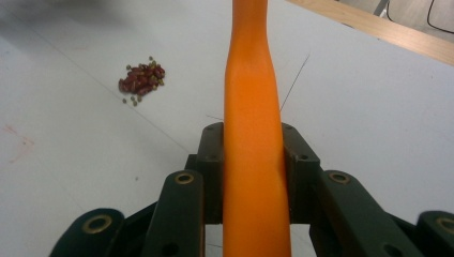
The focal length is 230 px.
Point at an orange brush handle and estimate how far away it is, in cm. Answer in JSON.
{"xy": [256, 222], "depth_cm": 7.4}
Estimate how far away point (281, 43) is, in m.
0.313
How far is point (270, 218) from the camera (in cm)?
7.4
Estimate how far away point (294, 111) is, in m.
0.248
